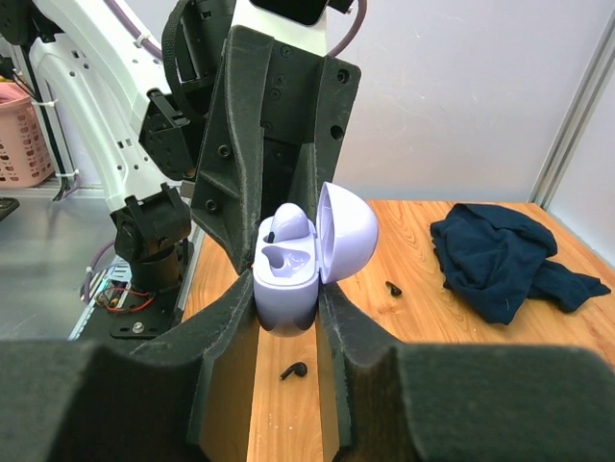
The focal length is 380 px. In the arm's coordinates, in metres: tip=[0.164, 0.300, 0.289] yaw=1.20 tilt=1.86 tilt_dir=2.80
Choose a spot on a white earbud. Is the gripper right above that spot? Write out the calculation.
White earbud: pixel (291, 223)
Going straight down, the gripper lands at: (288, 277)
Gap right in the image: about -0.001 m
Gap up in the image: about -0.007 m (as if seen from straight overhead; perspective puts the point's pixel above the landing spot)
Image right, in the arm's axes = (cos(yaw), sin(yaw)) = (cos(1.20), sin(1.20)) = (0.362, 0.932)
Image up, in the arm's axes = (-sin(yaw), cos(yaw)) = (-0.932, 0.362)
Move = gap right * image right + gap up * image up = -0.001 * (0.362, 0.932) + (-0.007) * (-0.932, 0.362) = (0.006, -0.003) m
Target = tip + move = (0.164, 0.300) + (0.006, -0.003) = (0.170, 0.297) m
Distance to move = sqrt(0.006^2 + (-0.003)^2) = 0.007 m
Lined up (within 0.02 m)? 0.007 < 0.02, so yes
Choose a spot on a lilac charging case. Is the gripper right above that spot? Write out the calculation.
Lilac charging case: pixel (338, 245)
Going straight down, the gripper lands at: (288, 277)
Gap right in the image: about 0.013 m
Gap up in the image: about -0.029 m (as if seen from straight overhead; perspective puts the point's pixel above the landing spot)
Image right, in the arm's axes = (cos(yaw), sin(yaw)) = (cos(1.20), sin(1.20)) = (0.362, 0.932)
Image up, in the arm's axes = (-sin(yaw), cos(yaw)) = (-0.932, 0.362)
Move = gap right * image right + gap up * image up = 0.013 * (0.362, 0.932) + (-0.029) * (-0.932, 0.362) = (0.032, 0.002) m
Target = tip + move = (0.164, 0.300) + (0.032, 0.002) = (0.196, 0.302) m
Distance to move = sqrt(0.032^2 + 0.002^2) = 0.032 m
Lined up (within 0.02 m)? 0.032 >= 0.02, so no
